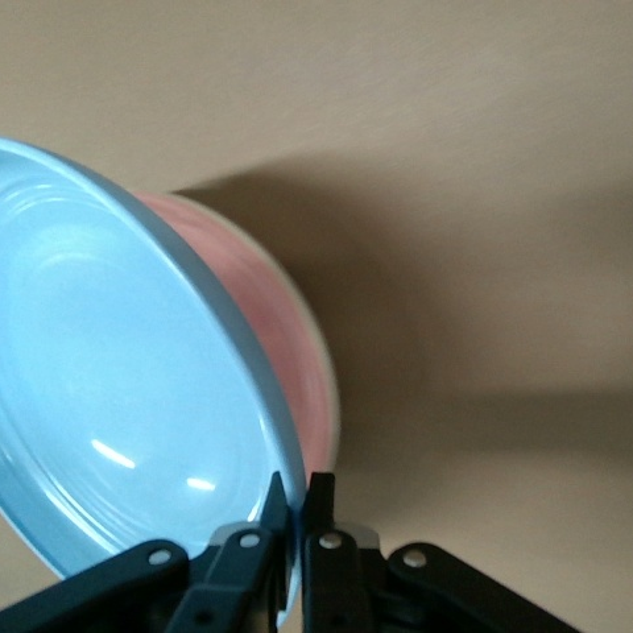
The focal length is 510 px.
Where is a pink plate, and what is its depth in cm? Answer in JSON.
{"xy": [306, 356], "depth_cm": 24.1}
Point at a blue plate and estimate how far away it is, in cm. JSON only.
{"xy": [86, 356], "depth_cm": 18.8}
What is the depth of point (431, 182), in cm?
20.6
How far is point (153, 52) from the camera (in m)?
0.236
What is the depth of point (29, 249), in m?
0.174
